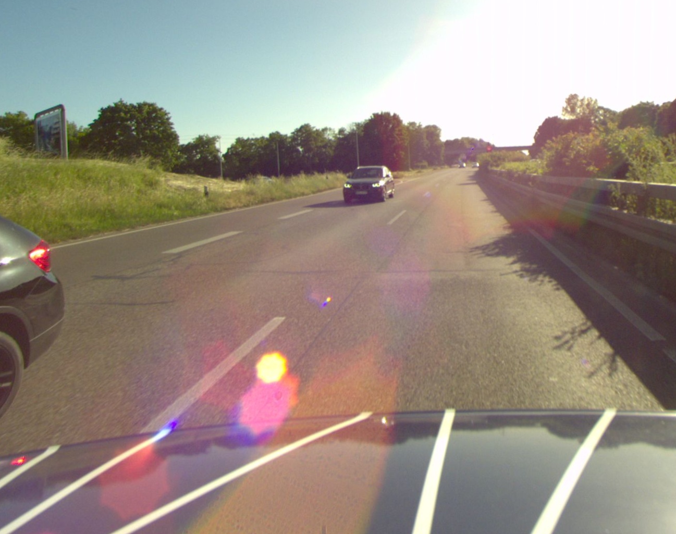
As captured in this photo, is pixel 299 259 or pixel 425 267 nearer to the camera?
pixel 425 267

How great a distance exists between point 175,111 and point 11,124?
19957 millimetres

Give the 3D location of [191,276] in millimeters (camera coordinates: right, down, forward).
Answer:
(-2191, 81, 8478)

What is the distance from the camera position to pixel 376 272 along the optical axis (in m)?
7.72

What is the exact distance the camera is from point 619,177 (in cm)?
884

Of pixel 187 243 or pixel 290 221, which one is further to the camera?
pixel 290 221

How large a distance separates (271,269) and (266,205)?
590 inches

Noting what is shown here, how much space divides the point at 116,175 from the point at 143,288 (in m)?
15.9

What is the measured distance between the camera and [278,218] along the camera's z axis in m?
16.9

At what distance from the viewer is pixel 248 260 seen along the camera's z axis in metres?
9.51

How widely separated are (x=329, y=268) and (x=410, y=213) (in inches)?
336

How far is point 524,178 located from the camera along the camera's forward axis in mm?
16969

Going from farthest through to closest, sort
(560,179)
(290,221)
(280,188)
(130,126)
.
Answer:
(130,126), (280,188), (290,221), (560,179)

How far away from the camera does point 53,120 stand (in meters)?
51.5

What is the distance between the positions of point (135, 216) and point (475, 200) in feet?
41.1

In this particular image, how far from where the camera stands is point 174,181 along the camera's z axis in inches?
1111

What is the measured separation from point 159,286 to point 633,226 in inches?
272

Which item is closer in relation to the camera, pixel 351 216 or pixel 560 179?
pixel 560 179

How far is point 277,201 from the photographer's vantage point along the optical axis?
24790 mm

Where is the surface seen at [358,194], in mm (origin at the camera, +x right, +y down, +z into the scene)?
(972, -3078, 20643)

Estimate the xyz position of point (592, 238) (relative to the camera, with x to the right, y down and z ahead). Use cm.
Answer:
(449, -41, 771)

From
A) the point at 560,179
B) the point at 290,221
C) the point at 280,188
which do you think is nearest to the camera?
the point at 560,179

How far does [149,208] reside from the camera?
57.9 feet
